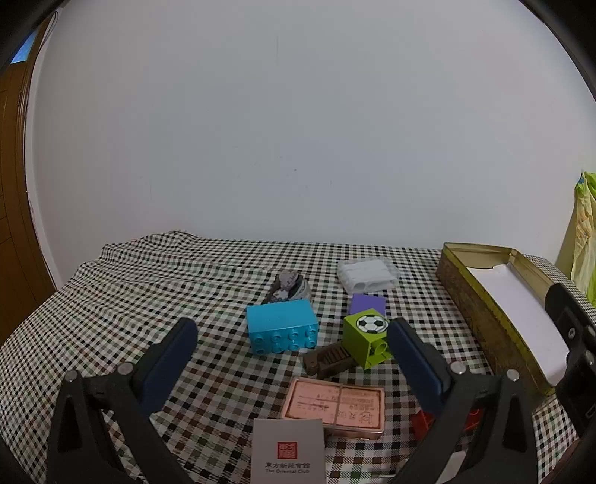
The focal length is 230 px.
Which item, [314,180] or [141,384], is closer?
[141,384]

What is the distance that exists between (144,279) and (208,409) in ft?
0.842

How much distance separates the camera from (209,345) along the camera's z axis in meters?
0.206

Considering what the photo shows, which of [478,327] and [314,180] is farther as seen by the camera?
[314,180]

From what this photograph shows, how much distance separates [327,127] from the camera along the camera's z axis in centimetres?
32.5

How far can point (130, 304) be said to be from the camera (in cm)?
25.4

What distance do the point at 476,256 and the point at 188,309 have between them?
0.445 metres

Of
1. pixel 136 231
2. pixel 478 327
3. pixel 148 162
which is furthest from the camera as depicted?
pixel 136 231

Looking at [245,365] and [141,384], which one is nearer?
[141,384]

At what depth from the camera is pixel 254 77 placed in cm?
29.6

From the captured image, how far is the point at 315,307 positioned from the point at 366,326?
0.099 metres

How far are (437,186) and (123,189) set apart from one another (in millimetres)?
657

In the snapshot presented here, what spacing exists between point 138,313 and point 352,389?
0.866 feet

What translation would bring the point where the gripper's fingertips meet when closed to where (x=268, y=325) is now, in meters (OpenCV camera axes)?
(-0.022, 0.031, 0.063)

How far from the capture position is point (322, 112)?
0.315 m

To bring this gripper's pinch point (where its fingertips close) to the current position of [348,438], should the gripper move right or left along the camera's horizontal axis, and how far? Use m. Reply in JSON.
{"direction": "right", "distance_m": 0.039}

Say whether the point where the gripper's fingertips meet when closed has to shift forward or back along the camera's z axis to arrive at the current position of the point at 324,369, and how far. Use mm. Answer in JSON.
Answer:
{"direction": "forward", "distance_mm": 36}

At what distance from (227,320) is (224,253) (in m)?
0.176

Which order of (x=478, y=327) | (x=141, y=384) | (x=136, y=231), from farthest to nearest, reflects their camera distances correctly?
(x=136, y=231) → (x=478, y=327) → (x=141, y=384)

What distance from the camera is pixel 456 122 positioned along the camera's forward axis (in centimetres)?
27.7

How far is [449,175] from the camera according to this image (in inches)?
12.76

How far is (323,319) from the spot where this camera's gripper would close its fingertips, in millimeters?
123

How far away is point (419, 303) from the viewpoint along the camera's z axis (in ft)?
0.832

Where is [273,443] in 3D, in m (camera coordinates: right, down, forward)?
(-0.011, 0.105, 0.092)

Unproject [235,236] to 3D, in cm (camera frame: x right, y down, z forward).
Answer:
(-10.9, -2.8, 42.6)

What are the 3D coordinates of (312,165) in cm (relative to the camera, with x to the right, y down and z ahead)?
(3.2, -14.0, 35.7)

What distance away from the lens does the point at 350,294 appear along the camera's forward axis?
273 millimetres
